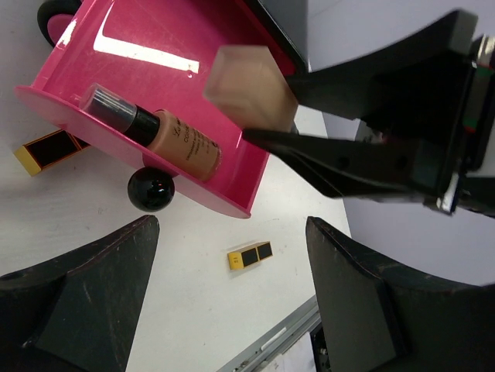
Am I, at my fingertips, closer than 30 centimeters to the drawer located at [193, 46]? Yes.
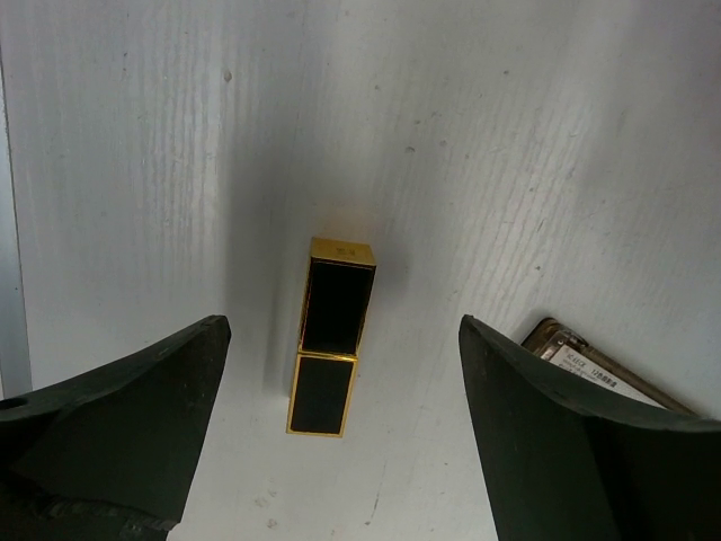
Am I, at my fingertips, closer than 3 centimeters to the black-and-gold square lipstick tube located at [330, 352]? Yes.
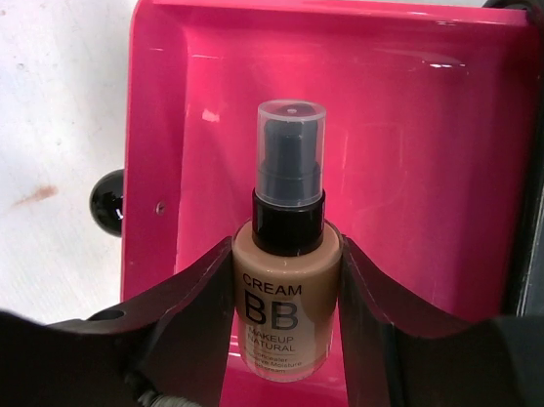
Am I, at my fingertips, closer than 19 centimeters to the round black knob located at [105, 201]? Yes.
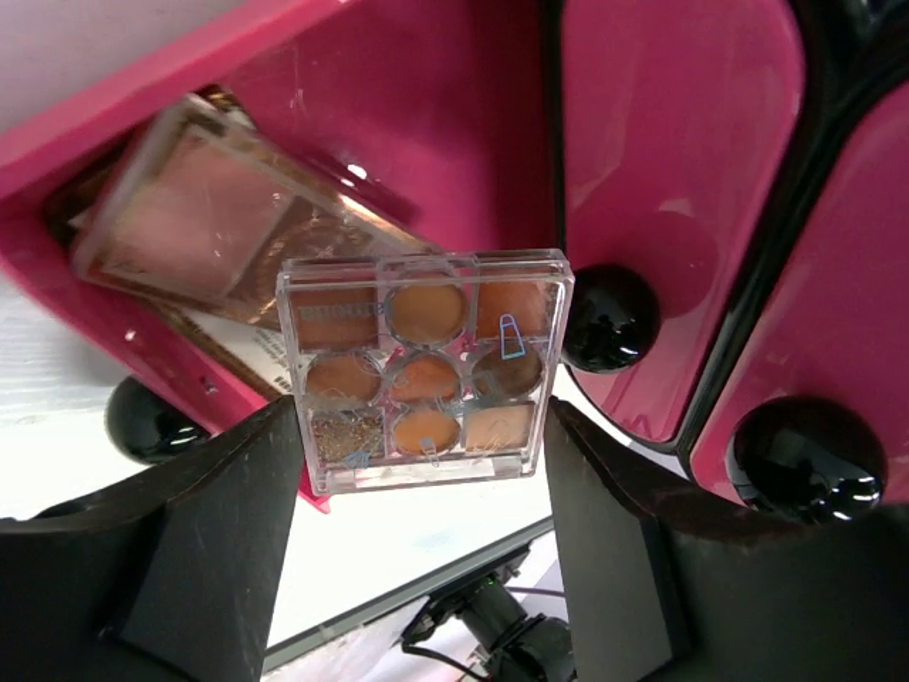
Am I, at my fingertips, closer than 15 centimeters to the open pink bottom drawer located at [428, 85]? Yes.
